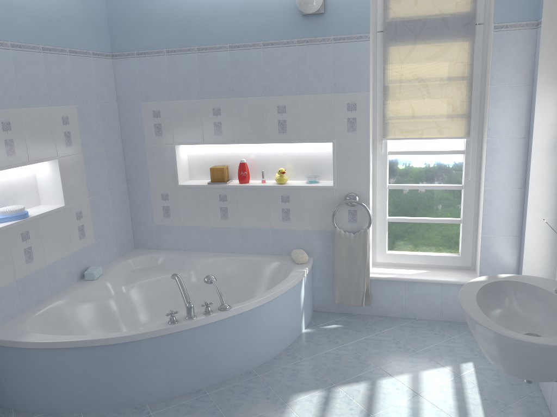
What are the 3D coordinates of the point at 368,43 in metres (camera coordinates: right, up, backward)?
(0.60, 1.11, -3.23)

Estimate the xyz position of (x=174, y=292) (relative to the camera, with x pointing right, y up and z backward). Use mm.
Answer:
(-795, -649, -3702)

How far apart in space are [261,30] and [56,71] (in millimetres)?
1406

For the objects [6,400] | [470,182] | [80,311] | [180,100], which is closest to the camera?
[6,400]

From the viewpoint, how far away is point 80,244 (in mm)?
3443

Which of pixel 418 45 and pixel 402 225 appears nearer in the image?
pixel 418 45

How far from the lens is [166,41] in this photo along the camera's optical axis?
11.8ft

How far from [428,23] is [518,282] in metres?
1.95

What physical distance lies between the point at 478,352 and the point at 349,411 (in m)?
1.06

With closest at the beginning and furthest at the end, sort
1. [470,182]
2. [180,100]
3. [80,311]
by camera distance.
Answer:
1. [80,311]
2. [470,182]
3. [180,100]

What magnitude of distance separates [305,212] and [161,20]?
178cm

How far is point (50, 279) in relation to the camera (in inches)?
124

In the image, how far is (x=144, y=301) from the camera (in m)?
3.60

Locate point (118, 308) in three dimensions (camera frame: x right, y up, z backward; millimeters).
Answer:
(-1133, -710, -3411)

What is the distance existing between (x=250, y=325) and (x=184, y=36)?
84.6 inches

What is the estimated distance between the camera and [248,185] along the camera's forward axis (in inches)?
146

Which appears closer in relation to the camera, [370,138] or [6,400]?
[6,400]

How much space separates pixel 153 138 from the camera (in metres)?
3.83

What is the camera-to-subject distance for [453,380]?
2827 millimetres

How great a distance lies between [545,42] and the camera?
288 cm

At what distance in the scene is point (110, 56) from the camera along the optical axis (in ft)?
12.2

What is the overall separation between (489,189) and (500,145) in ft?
1.00
